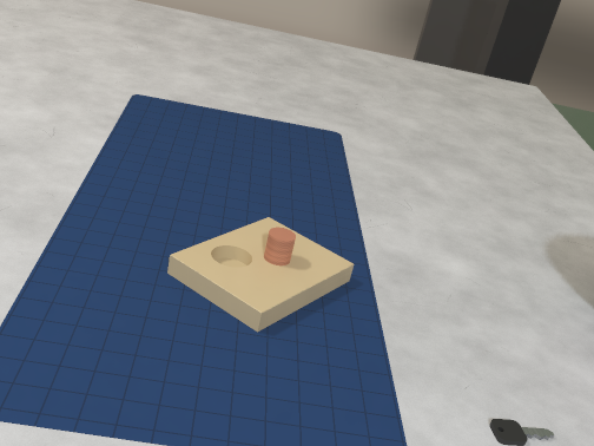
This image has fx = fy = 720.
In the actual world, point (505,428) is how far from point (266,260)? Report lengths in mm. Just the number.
214
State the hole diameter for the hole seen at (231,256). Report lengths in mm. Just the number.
33
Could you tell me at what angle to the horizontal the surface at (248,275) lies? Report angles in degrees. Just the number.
0
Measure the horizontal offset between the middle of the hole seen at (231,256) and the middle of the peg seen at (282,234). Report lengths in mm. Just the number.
37
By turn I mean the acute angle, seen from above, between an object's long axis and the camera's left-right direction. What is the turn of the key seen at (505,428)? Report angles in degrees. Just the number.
8
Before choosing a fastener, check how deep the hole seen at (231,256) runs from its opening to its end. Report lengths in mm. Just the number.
12
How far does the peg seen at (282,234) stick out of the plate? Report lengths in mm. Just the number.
22
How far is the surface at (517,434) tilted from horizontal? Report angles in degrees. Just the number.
1
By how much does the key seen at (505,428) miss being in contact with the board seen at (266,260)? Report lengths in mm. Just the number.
160
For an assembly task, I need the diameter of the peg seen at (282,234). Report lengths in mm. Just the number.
21
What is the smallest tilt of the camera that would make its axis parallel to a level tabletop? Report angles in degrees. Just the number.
26
